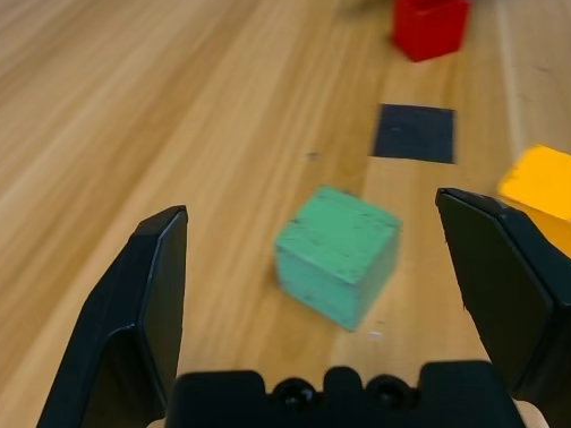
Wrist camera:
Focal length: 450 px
distance the spot at x=512, y=379 and the green block at pixel x=337, y=255
Round it.
=> 10 centimeters or so.
distance the spot at x=480, y=2 and the spot at x=488, y=105
Round it.
=> 15 centimeters or so.
distance the spot at x=262, y=156 and the spot at x=381, y=42
Round it.
=> 16 centimeters or so.
distance the spot at x=257, y=365 and the spot at x=361, y=167
Round it.
=> 13 centimeters or so.
